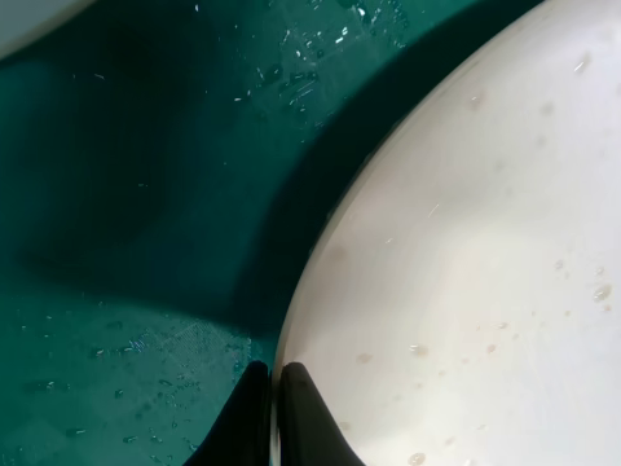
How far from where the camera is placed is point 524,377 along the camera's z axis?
0.424 feet

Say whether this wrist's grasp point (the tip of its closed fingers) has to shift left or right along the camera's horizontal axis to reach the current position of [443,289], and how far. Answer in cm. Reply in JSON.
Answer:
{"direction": "right", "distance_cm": 4.2}

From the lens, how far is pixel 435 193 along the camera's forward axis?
0.099 m

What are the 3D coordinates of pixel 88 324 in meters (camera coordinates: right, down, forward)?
(-0.052, 0.021, 0.094)

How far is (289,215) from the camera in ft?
0.314

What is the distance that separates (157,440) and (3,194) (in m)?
0.075

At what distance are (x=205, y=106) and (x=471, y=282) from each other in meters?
0.078

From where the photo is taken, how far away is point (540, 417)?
0.454 feet

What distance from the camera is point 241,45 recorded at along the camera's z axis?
82 millimetres

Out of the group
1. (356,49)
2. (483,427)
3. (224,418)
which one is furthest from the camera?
(483,427)

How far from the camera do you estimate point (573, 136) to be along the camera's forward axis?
10.4 centimetres

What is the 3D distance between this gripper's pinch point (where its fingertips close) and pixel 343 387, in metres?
0.026

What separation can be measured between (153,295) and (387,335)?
0.059 meters

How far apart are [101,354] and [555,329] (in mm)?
124

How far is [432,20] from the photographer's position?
0.088 m

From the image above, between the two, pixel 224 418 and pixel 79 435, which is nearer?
pixel 224 418

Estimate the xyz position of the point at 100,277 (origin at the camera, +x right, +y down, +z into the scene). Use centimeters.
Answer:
(-4.7, 1.0, 9.1)

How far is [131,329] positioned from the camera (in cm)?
9.7

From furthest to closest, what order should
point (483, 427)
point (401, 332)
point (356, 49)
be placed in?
1. point (483, 427)
2. point (401, 332)
3. point (356, 49)

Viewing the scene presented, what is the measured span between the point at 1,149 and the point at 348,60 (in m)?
0.071

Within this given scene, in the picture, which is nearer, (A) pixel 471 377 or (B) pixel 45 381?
(B) pixel 45 381

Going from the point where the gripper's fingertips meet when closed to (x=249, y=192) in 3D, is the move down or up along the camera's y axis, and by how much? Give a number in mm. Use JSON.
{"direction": "up", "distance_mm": 43}

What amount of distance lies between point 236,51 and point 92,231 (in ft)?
0.158

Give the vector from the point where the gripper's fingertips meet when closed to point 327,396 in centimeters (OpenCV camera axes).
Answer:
(1.4, 0.9, 1.7)

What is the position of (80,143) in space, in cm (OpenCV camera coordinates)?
(-4.6, -1.8, 8.0)

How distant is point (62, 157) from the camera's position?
0.080 meters

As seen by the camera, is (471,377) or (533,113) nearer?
(533,113)
